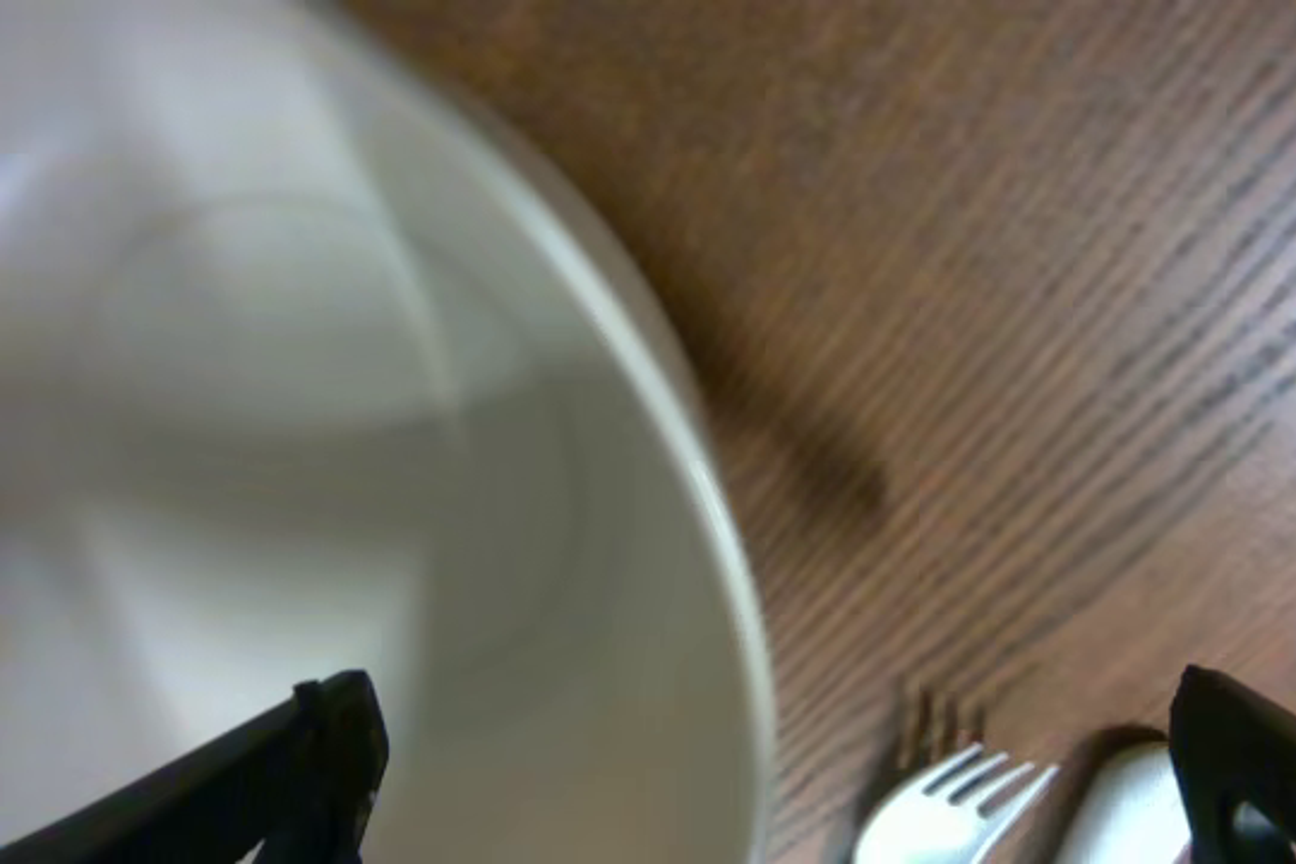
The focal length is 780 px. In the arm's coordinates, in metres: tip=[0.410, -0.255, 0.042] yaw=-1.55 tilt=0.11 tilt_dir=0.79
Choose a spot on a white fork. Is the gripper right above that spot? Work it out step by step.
White fork: at (934, 826)
Where the gripper would land: (779, 533)
Offset right in the picture ~ 0.032 m
Offset up in the picture ~ -0.062 m
Picture right, in the arm's axes = (cos(yaw), sin(yaw)) = (cos(-1.55), sin(-1.55)) = (0.021, -1.000)
Picture up, in the arm's axes = (-sin(yaw), cos(yaw)) = (1.000, 0.021)
Move = offset right * picture right + offset up * picture up = 0.032 * (0.021, -1.000) + (-0.062) * (1.000, 0.021) = (-0.061, -0.033) m
New position = tip + move = (0.410, -0.255) + (-0.061, -0.033) = (0.349, -0.288) m
Length of the move = sqrt((-0.061)**2 + (-0.033)**2) = 0.069 m
Lined up (within 0.02 m)? 0.069 >= 0.02, so no
